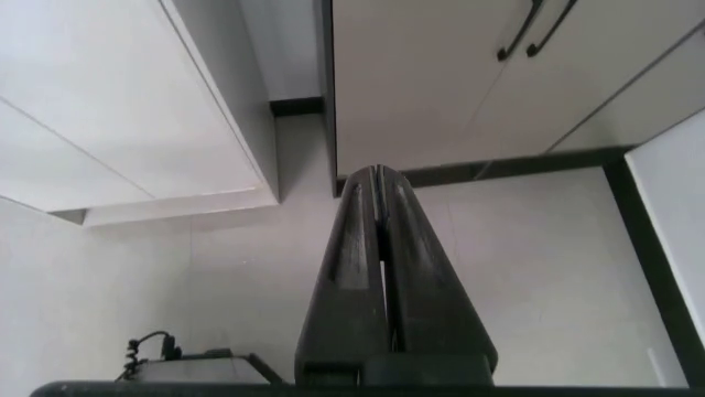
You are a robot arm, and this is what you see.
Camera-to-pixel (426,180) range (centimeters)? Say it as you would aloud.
one hundred six centimetres
